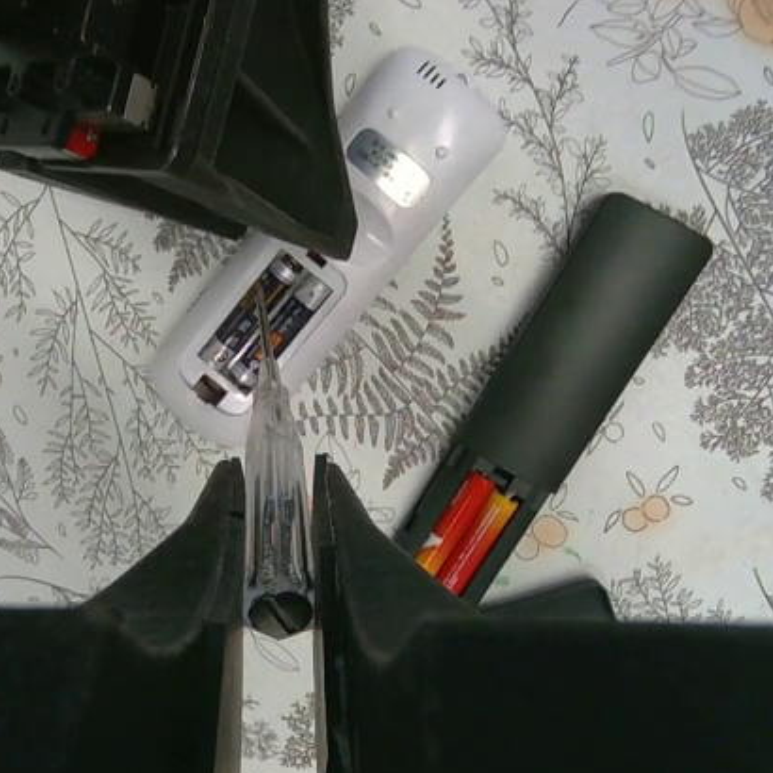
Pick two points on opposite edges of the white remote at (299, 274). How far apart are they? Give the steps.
True span ≈ 14.3 cm
Edge pixels: (179, 417), (464, 78)
Span in pixels = sqrt((464 - 179)^2 + (417 - 78)^2) = 443 px
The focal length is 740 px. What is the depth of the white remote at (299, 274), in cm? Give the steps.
Depth = focal length * true span / span in pixels = 740 * 14.3 / 443 = 23.9 cm
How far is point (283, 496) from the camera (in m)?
0.131
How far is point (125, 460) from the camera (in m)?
0.278
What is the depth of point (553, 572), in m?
0.265
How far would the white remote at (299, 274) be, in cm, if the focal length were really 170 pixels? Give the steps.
Depth = focal length * true span / span in pixels = 170 * 14.3 / 443 = 5.5 cm
